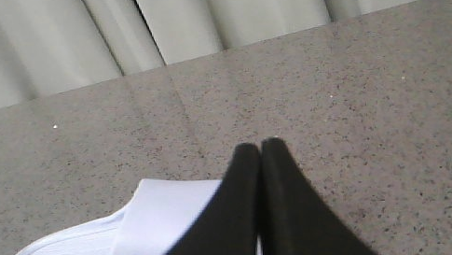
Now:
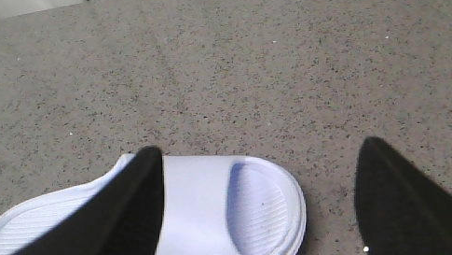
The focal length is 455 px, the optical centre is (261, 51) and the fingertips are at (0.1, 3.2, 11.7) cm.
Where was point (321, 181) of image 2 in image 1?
[338, 205]
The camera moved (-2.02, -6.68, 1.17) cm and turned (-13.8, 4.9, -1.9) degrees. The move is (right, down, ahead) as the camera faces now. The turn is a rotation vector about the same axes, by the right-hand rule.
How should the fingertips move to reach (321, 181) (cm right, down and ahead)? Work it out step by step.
Match in image 1: (338, 205)
Lens distortion: small
With the camera's turn undone = (338, 205) rotated by (13.8, -4.9, 1.9) degrees = (292, 91)
Parallax in y = 91 - 181 = -90 px
Pixels from centre = 91 - 51 = 40 px
Depth = (focal length * move down - pixels from centre * move ahead) / parallax = (455 * (-6.68) - 40 * 1.17) / (-90) = (-3039.4 - 46.8) / (-90) = -3086.2 / (-90) = 34.3 cm
Right of the camera = (x - centre x) * depth / focal length = (321 - 261) * 34.3 / 455 = 4.5 cm
Down from the camera = (y - centre y) * depth / focal length = (181 - 51) * 34.3 / 455 = 9.8 cm
Offset = (right, down, depth) - fingertips = (4.5, 9.8, 34.3) - (0.1, 3.2, 11.7) = (4.4, 6.6, 22.6) cm
Is that point where the fingertips would close? no
